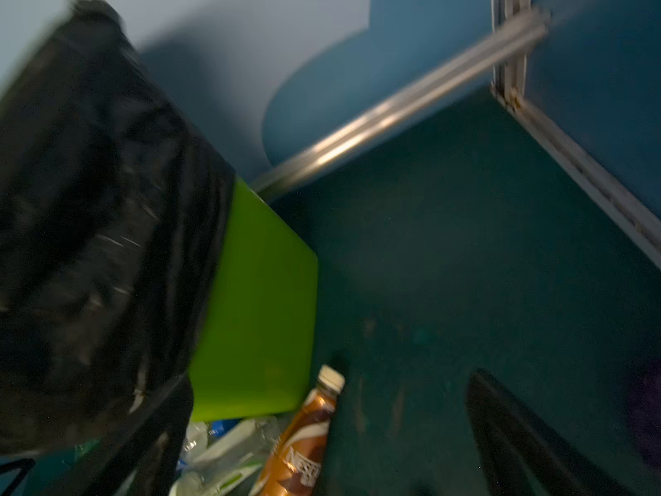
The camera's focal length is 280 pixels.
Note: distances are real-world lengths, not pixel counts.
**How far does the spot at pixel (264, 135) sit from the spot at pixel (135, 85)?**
27.0 cm.

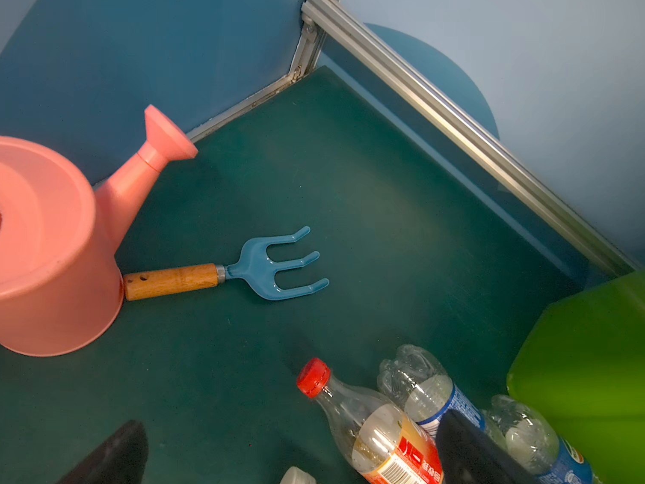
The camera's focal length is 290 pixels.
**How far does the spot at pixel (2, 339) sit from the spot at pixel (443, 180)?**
57.0 cm.

